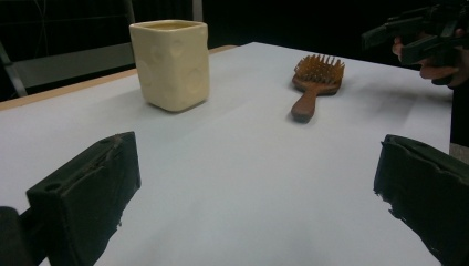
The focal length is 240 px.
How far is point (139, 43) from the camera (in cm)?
30.7
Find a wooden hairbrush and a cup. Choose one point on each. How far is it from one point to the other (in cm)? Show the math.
Wooden hairbrush: pixel (318, 75), depth ≈ 41.9 cm
Cup: pixel (169, 48), depth ≈ 28.7 cm
Offset across the image ≈ 22.3 cm
Depth offset = 41.9 − 28.7 = 13.2 cm
Distance = √(offset across the image² + depth offset²) = √(22.3² + 13.2²) = 25.9 cm
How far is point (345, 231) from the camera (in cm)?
18.3
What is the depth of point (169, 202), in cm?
20.3
